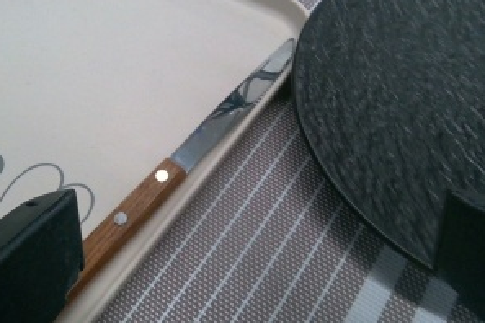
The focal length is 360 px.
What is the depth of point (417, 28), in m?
0.193
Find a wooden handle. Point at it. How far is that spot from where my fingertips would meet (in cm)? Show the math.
Where the fingertips would meet: pixel (251, 206), depth ≈ 11.2 cm
Wooden handle: pixel (128, 216), depth ≈ 16.0 cm
Ahead = object depth - fingertip depth = 16.0 - 11.2 = 4.8 cm
Right of the fingertips ≈ -5.1 cm
Down from the fingertips ≈ 0.8 cm
Straight-line distance = √(ahead² + right² + down²) = √(4.8² + (-5.1)² + 0.8²) = 7.0 cm
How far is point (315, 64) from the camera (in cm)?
17.8
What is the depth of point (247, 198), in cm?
17.2
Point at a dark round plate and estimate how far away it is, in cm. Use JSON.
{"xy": [431, 62], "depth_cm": 18.4}
